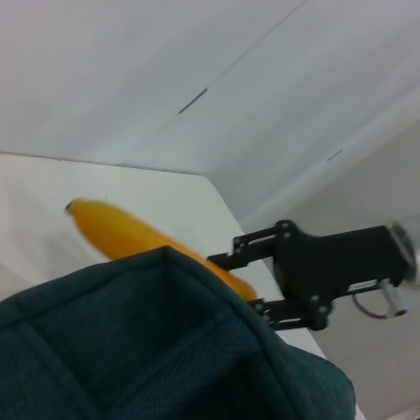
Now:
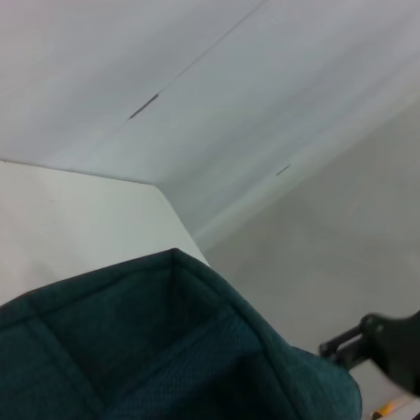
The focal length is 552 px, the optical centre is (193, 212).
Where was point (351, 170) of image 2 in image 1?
[406, 154]
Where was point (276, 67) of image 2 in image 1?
[327, 55]
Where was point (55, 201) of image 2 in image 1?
[106, 197]
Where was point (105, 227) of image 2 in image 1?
[154, 221]
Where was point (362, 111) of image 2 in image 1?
[418, 93]
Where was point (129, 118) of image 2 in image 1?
[177, 113]
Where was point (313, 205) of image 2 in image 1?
[365, 190]
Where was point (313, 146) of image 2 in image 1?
[365, 131]
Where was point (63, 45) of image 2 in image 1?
[111, 48]
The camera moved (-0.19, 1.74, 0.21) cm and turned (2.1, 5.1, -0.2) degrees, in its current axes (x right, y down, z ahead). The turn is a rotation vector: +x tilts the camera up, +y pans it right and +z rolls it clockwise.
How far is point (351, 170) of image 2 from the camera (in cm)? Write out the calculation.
Match in image 1: (406, 154)
Lens distortion: small
Without the rotation = (406, 154) rotated by (-2.1, -5.1, 0.2) degrees = (351, 176)
Disparity in y = 176 − 170 = 6 px, too small to triangulate
Depth by eye ≈ 141.9 cm
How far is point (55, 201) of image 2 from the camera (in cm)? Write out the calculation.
Match in image 1: (106, 197)
Lens distortion: small
Without the rotation = (106, 197) rotated by (-2.1, -5.1, 0.2) degrees = (55, 217)
Disparity in y = 217 − 201 = 16 px
Pixels from centre = 217 − 212 = 5 px
Depth = (focal length × move down − pixels from centre × move ahead) ÷ disparity = (552 × 1.74 − 5 × 0.21) ÷ 16 = (960.48 − 1.05) ÷ 16 = 959.43 ÷ 16 = 60.0 cm
